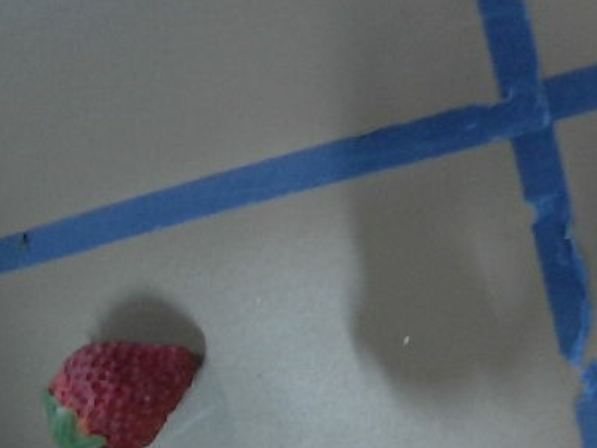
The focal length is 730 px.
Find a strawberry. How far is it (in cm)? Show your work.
Position in the image: (113, 395)
Edge pixels: (66, 362), (163, 426)
Apparent span = √((163 - 66)² + (426 - 362)²) = 116 px
Physical span ≈ 3.0 cm
Distance from the camera = focal length · physical span / apparent span = 730 · 3.0 / 116 = 18.9 cm
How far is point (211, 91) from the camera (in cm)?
18.4
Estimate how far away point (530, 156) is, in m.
0.170
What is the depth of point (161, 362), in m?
0.190
